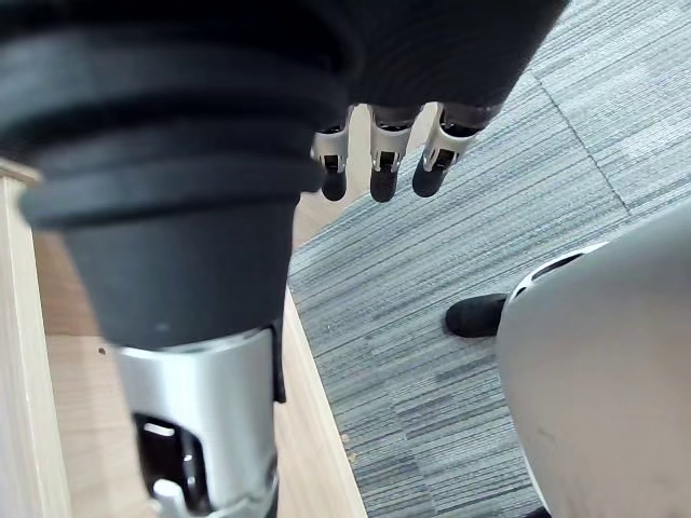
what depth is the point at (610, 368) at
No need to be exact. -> 5in
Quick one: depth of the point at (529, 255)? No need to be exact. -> 22in
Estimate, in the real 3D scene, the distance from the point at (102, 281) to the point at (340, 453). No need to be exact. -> 25in
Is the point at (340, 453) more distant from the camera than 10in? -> Yep
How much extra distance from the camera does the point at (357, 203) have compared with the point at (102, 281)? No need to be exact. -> 25in
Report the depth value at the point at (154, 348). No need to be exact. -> 2in
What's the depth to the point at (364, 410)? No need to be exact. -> 24in
